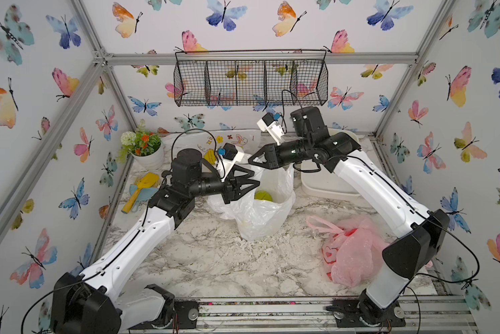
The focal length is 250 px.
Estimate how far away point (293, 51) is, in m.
0.962
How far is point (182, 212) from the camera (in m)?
0.557
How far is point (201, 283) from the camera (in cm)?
81.6
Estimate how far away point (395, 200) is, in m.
0.473
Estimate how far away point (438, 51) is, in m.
0.898
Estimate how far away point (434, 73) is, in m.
0.922
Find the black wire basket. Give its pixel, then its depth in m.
(208, 78), 0.997 m
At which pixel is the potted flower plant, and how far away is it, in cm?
(143, 145), 97.6 cm
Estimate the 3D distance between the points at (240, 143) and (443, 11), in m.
0.841
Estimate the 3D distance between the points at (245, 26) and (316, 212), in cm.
72.6
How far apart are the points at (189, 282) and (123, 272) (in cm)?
43.5
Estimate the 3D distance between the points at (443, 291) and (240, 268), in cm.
67.6
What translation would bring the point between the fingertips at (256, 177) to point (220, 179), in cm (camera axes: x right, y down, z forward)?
-9.4, -0.1, -5.8
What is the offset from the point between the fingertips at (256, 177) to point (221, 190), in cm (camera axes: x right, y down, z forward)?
-9.2, 2.8, -5.5
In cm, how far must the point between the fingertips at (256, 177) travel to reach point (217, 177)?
11.7
